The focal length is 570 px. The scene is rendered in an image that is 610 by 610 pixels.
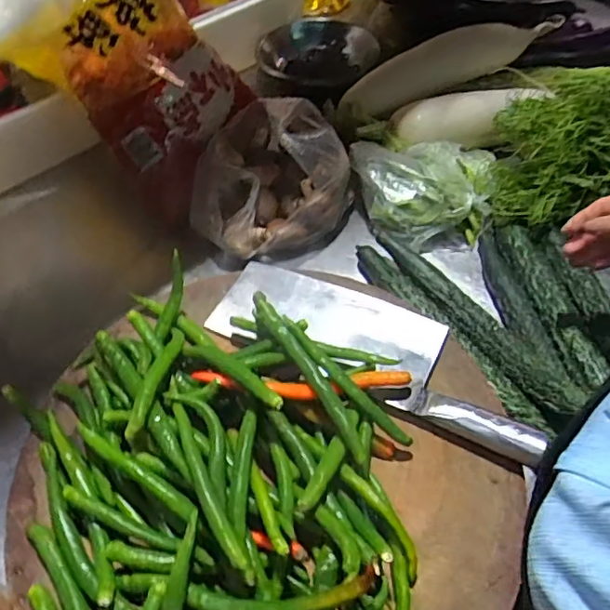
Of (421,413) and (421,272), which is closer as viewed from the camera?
(421,413)

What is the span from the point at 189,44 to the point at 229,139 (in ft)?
0.588

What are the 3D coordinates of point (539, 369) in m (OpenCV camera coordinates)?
(0.241, 0.066, 0.586)

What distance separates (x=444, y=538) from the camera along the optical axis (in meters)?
0.467

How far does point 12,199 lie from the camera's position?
0.830m

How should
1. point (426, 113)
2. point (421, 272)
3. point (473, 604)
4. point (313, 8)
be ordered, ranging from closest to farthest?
point (473, 604)
point (421, 272)
point (426, 113)
point (313, 8)

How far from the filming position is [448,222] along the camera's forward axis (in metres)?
0.742

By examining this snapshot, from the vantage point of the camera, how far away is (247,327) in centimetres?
56.8

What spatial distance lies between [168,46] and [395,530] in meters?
0.717

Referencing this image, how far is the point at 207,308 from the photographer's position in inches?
24.31

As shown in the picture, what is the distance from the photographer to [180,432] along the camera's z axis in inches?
18.83

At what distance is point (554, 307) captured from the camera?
648 millimetres

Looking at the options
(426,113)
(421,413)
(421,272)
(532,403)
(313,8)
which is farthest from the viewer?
(313,8)

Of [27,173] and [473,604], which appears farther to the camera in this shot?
[27,173]

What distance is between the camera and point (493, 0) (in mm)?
1004

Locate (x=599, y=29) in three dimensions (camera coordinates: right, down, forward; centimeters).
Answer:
(49.6, -46.4, 96.1)

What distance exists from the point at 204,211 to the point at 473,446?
0.462 metres

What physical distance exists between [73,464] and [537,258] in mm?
556

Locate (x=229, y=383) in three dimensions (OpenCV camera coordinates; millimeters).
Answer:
(-66, 68, 497)

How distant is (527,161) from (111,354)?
0.551 metres

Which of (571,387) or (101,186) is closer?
(571,387)

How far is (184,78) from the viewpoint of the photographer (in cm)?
77.7
